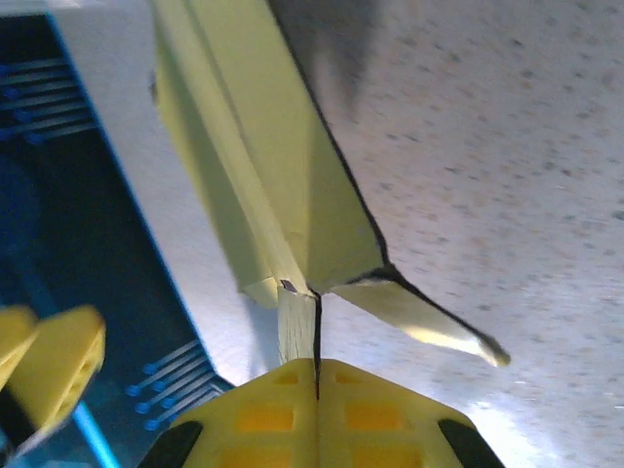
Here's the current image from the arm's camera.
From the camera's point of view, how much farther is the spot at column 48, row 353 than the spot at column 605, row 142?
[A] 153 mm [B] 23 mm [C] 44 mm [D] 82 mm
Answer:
[D]
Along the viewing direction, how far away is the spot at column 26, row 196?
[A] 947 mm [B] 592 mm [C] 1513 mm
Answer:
[B]
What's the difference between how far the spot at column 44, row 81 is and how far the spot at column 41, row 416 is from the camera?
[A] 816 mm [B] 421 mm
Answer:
[B]
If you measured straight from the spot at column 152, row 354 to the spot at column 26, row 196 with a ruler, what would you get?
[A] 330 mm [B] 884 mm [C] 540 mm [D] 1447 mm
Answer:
[A]
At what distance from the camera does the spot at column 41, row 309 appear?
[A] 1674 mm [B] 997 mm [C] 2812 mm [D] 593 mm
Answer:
[D]
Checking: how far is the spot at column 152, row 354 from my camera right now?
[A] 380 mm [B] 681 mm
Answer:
[B]
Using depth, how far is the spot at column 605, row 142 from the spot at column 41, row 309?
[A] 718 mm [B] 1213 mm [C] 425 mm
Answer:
[A]
